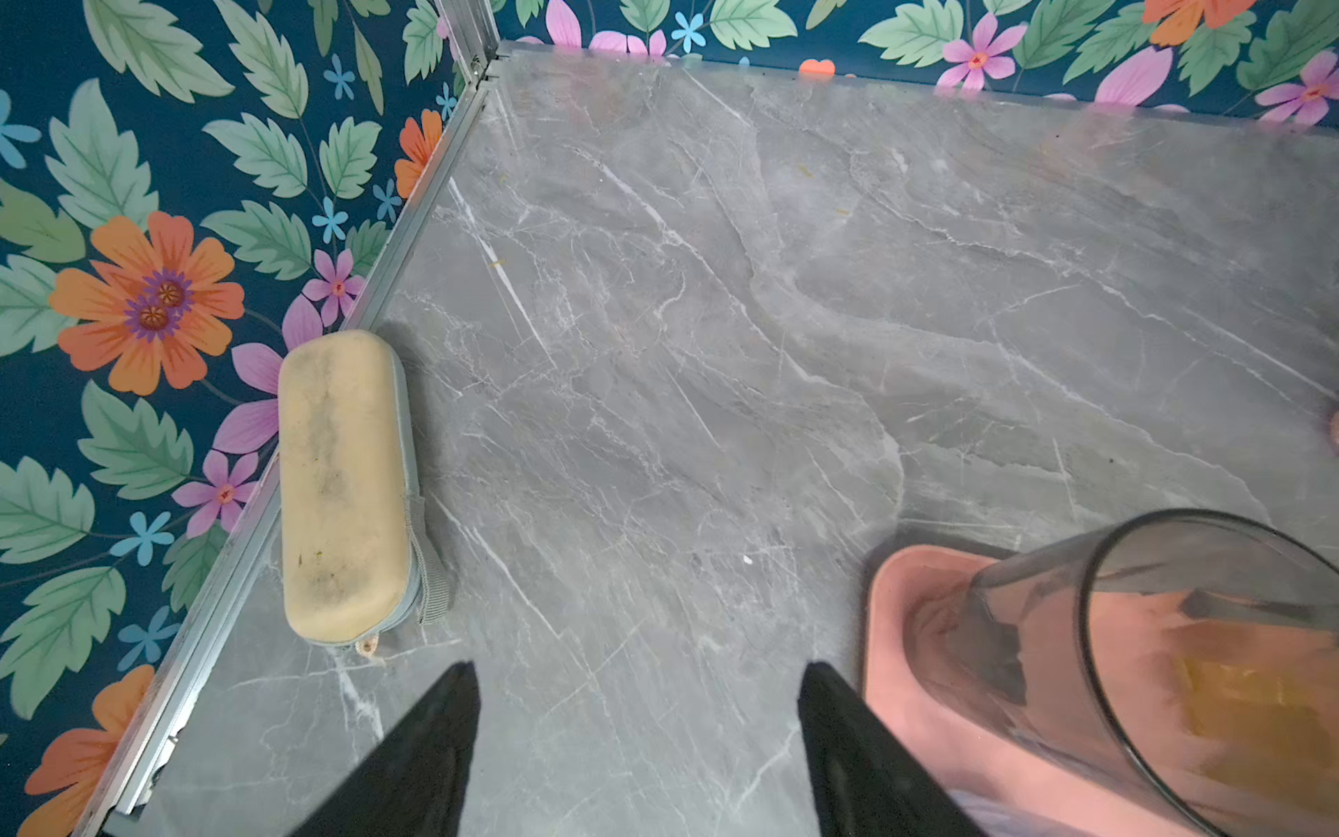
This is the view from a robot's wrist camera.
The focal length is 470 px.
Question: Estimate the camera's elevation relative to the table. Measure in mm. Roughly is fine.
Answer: about 293 millimetres

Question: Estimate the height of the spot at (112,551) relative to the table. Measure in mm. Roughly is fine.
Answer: about 20 millimetres

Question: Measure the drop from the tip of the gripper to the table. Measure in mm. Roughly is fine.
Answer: about 187 millimetres

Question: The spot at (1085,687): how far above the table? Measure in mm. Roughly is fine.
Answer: about 141 millimetres

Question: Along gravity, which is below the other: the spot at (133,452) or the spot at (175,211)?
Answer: the spot at (133,452)

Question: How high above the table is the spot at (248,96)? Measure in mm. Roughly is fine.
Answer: about 96 millimetres

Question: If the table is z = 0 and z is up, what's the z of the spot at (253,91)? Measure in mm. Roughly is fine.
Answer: about 95 millimetres

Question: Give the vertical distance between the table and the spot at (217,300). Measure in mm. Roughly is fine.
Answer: about 45 millimetres

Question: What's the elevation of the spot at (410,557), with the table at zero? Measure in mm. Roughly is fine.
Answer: about 36 millimetres

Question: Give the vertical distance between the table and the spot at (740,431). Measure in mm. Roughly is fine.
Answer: about 0 millimetres

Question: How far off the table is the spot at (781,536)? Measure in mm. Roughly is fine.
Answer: about 0 millimetres

